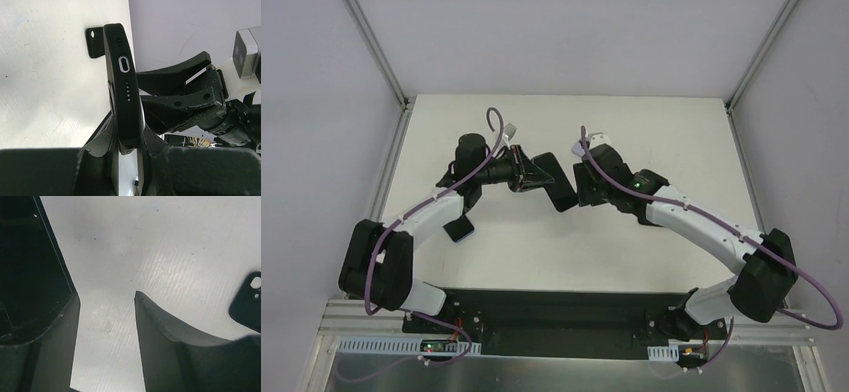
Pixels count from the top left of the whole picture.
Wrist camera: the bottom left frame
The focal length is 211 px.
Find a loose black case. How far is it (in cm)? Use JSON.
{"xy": [260, 301], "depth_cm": 28.2}
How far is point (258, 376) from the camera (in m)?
0.032
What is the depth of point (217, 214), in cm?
28.0
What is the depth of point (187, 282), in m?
0.294
